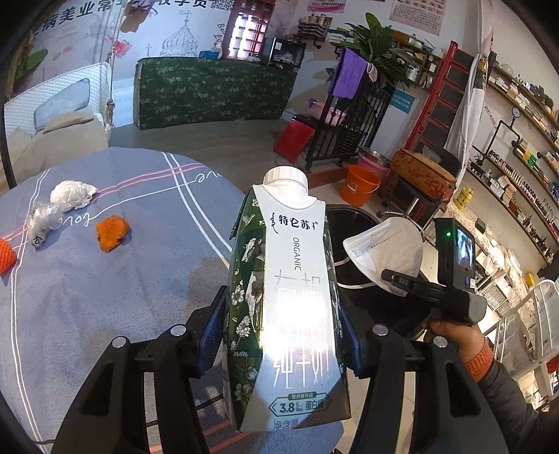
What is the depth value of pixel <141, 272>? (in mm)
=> 179 millimetres
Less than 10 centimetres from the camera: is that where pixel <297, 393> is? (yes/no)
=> Yes
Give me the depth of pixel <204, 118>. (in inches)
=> 73.2 inches
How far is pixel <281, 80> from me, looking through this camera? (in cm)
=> 211.2 centimetres
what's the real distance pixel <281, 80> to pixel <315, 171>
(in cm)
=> 150.8 centimetres
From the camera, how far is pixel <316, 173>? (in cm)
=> 157.1 centimetres
